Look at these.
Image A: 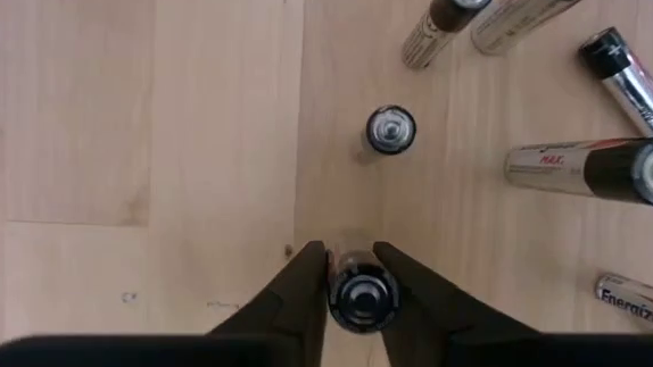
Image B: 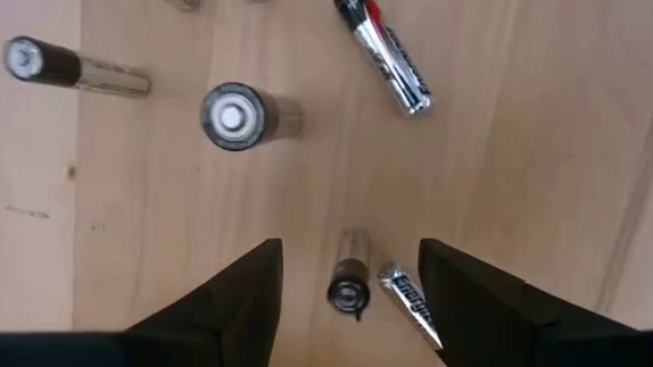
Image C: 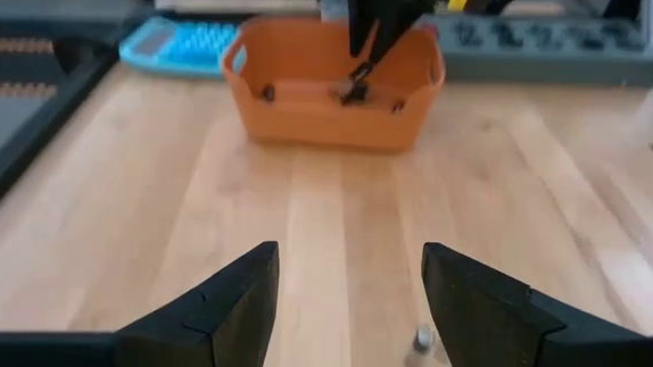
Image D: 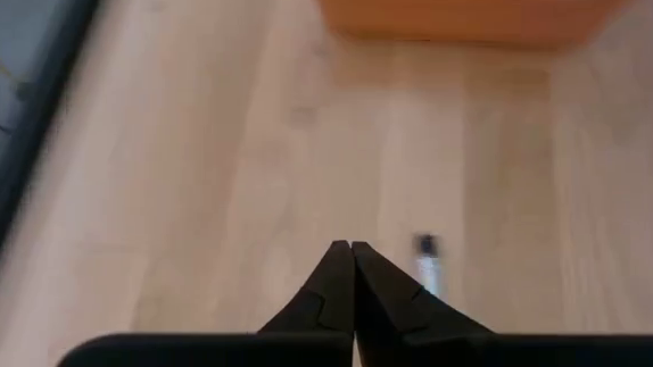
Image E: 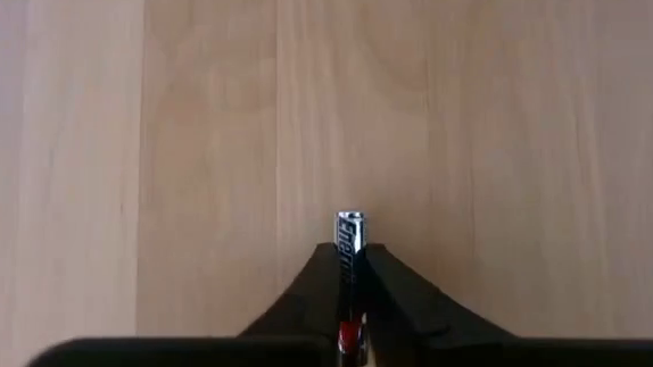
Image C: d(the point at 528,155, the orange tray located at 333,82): 22.5cm.
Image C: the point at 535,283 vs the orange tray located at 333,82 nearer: The point at 535,283.
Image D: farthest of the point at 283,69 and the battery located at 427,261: The point at 283,69.
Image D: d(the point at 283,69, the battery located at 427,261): 15.4cm.
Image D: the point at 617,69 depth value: 20.7cm.
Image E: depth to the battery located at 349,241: 9.2cm.
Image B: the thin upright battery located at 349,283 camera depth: 8.5cm.
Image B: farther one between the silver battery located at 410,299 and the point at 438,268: The silver battery located at 410,299.
